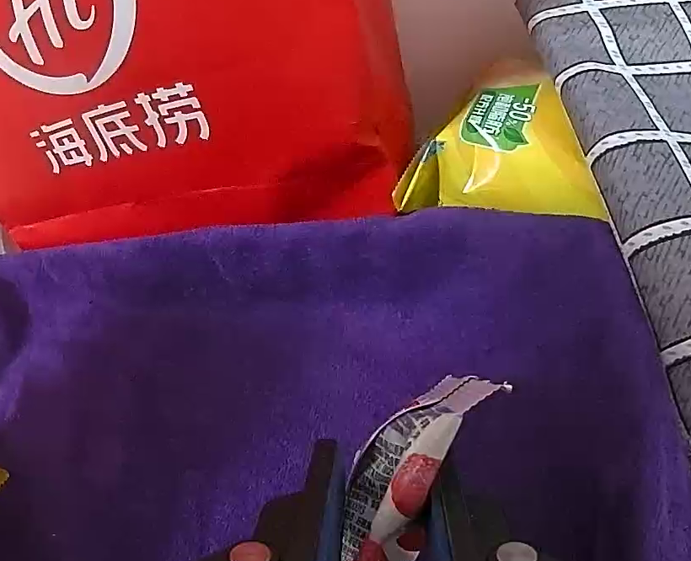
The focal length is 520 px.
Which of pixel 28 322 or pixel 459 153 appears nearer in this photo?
pixel 459 153

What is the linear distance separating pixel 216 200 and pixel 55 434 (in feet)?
0.432

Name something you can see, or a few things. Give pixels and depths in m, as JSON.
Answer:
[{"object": "green label", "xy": [503, 114], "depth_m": 0.206}, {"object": "pink-and-white candy packet", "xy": [403, 494], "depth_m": 0.089}]

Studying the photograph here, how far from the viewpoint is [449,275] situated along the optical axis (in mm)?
194

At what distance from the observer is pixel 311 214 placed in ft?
0.725

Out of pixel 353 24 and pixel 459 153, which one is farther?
pixel 459 153

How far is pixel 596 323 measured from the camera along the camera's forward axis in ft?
0.505

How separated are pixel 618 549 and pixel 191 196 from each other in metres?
0.208

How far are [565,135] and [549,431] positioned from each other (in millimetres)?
119

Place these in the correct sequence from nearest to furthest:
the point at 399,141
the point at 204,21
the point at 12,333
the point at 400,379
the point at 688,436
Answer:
the point at 688,436
the point at 204,21
the point at 400,379
the point at 399,141
the point at 12,333

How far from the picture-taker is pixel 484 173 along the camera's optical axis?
0.653 ft

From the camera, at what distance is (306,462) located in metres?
0.174

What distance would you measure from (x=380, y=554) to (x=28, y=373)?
0.231 metres

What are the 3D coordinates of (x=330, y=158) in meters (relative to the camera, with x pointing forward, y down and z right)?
(0.202, -0.048, -0.006)

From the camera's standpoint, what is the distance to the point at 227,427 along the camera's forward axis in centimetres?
19.1

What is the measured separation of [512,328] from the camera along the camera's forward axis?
17.4cm

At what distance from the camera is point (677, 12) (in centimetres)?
17.9

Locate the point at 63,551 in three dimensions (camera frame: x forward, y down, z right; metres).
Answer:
(0.167, 0.106, -0.117)
